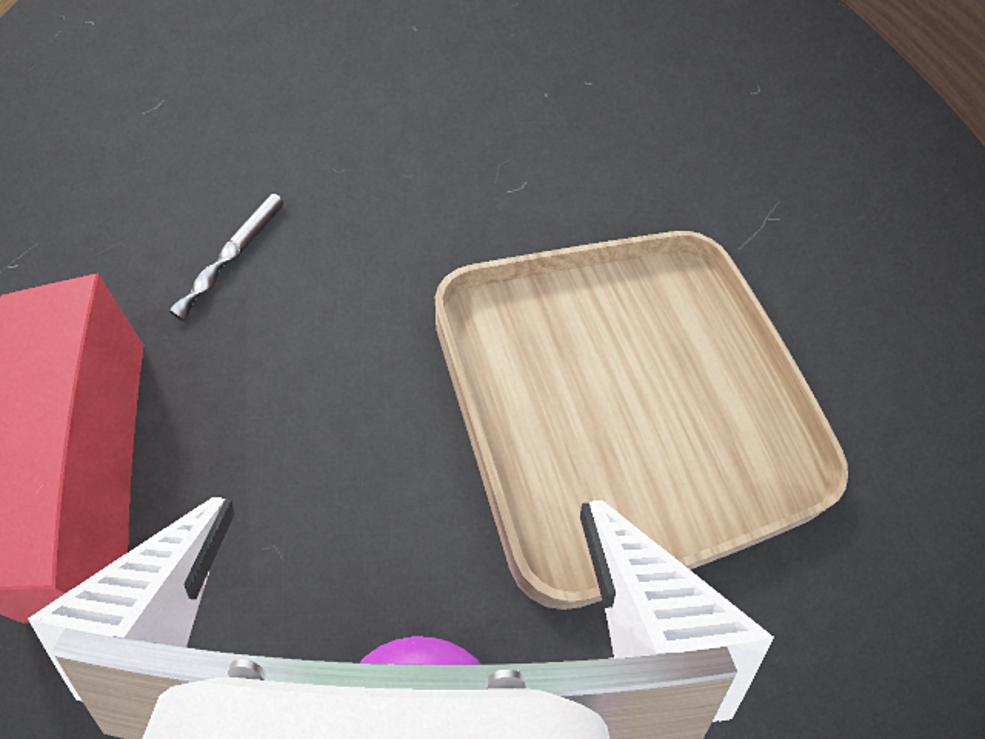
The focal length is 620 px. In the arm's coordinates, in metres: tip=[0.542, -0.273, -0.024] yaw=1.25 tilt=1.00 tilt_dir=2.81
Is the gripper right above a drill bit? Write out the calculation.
Drill bit: pixel (228, 253)
Spot straight below the gripper: (416, 585)
Gap right in the image ~ -0.087 m
Gap up in the image ~ 0.139 m
Image right, in the arm's axes = (cos(yaw), sin(yaw)) = (cos(1.25), sin(1.25)) = (0.315, 0.949)
Image up, in the arm's axes = (-sin(yaw), cos(yaw)) = (-0.949, 0.315)
Move = gap right * image right + gap up * image up = -0.087 * (0.315, 0.949) + 0.139 * (-0.949, 0.315) = (-0.159, -0.039) m
New position = tip + move = (0.542, -0.273) + (-0.159, -0.039) = (0.383, -0.312) m
Length of the move = sqrt((-0.159)**2 + (-0.039)**2) = 0.164 m
Lined up (within 0.02 m)? 0.164 >= 0.02, so no
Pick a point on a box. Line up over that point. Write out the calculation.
Box: pixel (45, 450)
Spot straight below the gripper: (416, 585)
Gap right in the image ~ -0.113 m
Gap up in the image ~ 0.022 m
Image right, in the arm's axes = (cos(yaw), sin(yaw)) = (cos(1.25), sin(1.25)) = (0.315, 0.949)
Image up, in the arm's axes = (-sin(yaw), cos(yaw)) = (-0.949, 0.315)
Move = gap right * image right + gap up * image up = -0.113 * (0.315, 0.949) + 0.022 * (-0.949, 0.315) = (-0.056, -0.100) m
New position = tip + move = (0.542, -0.273) + (-0.056, -0.100) = (0.486, -0.373) m
Length of the move = sqrt((-0.056)**2 + (-0.100)**2) = 0.115 m
Lined up to begin with (within 0.02 m)? 0.115 >= 0.02, so no
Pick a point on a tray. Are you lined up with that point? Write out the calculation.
Tray: pixel (631, 405)
Spot straight below the gripper: (416, 585)
Gap right in the image ~ 0.078 m
Gap up in the image ~ 0.065 m
Image right, in the arm's axes = (cos(yaw), sin(yaw)) = (cos(1.25), sin(1.25)) = (0.315, 0.949)
Image up, in the arm's axes = (-sin(yaw), cos(yaw)) = (-0.949, 0.315)
Move = gap right * image right + gap up * image up = 0.078 * (0.315, 0.949) + 0.065 * (-0.949, 0.315) = (-0.037, 0.094) m
New position = tip + move = (0.542, -0.273) + (-0.037, 0.094) = (0.505, -0.179) m
Length of the move = sqrt((-0.037)**2 + 0.094**2) = 0.101 m
Lined up (within 0.02 m)? 0.101 >= 0.02, so no
